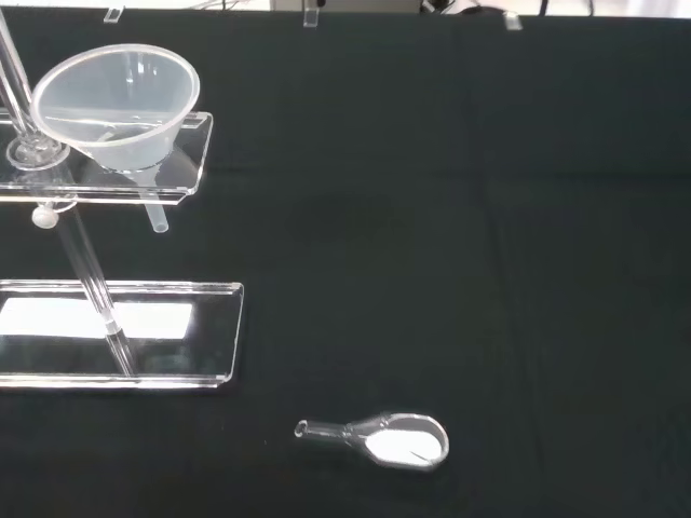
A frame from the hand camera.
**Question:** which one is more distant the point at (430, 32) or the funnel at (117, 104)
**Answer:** the point at (430, 32)

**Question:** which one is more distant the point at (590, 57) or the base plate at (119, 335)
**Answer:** the point at (590, 57)

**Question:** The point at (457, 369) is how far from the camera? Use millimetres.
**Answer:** approx. 510 millimetres

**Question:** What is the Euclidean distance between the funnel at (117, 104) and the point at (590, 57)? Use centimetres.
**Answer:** approx. 63.2 centimetres

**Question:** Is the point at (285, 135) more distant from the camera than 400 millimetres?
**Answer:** yes

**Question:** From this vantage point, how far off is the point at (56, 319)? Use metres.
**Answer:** approx. 0.536 metres

